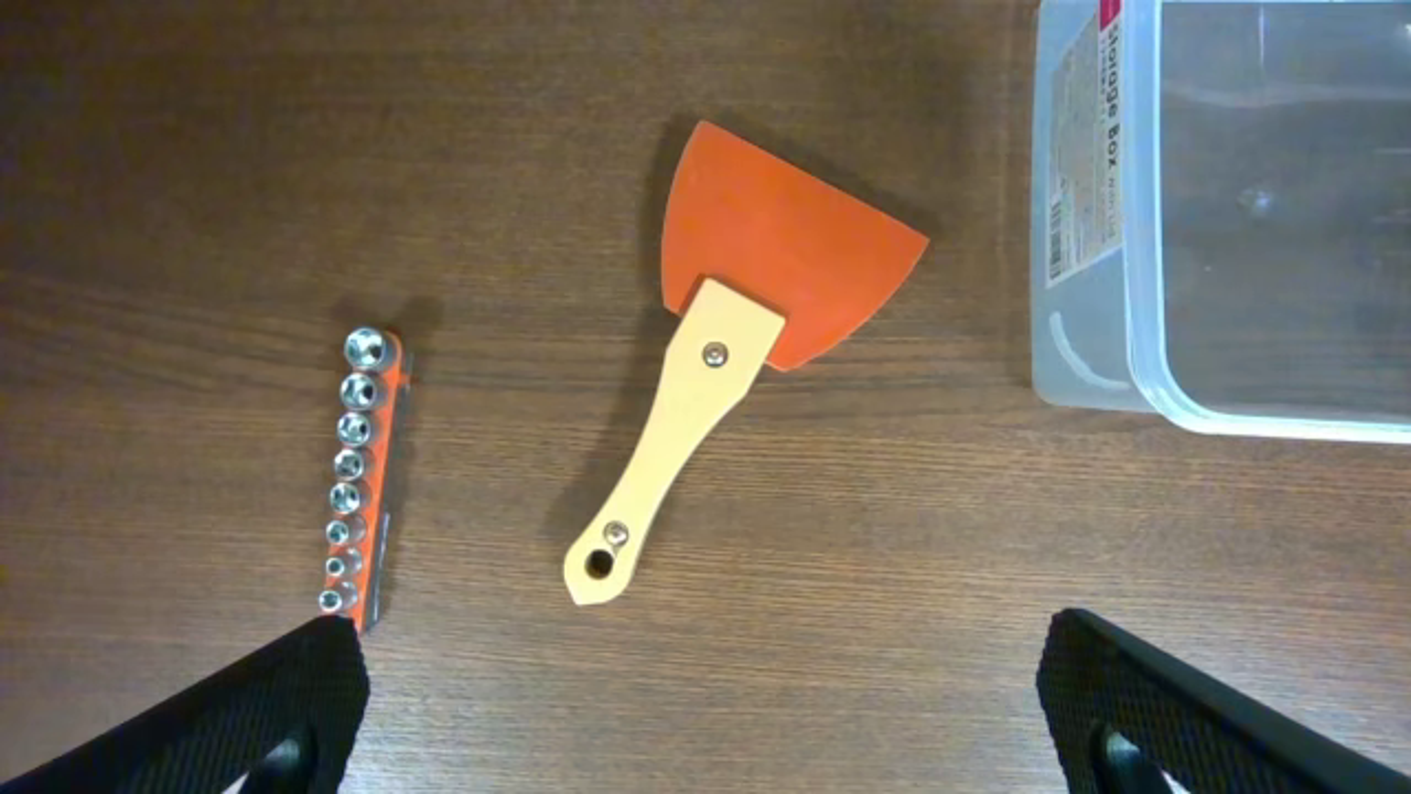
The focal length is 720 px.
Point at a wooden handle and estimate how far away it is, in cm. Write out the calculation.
Position in the image: (722, 342)
Endpoints: (580, 602), (745, 298)
Size in the image = √((745 − 580)² + (602 − 298)²) = 346 px
Real size ≈ 12.7 cm
Depth = focal length × real size ÷ size in the image = 720 × 12.7 ÷ 346 = 26.4 cm
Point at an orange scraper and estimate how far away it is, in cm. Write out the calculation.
Position in the image: (785, 261)
Endpoints: (592, 604), (814, 180)
Size in the image = √((814 − 592)² + (604 − 180)²) = 479 px
Real size ≈ 17.8 cm
Depth = focal length × real size ÷ size in the image = 720 × 17.8 ÷ 479 = 26.8 cm
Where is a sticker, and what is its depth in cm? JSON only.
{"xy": [1085, 129], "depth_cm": 21.9}
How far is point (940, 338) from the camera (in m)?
0.277
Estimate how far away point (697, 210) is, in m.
0.271
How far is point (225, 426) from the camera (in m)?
0.289
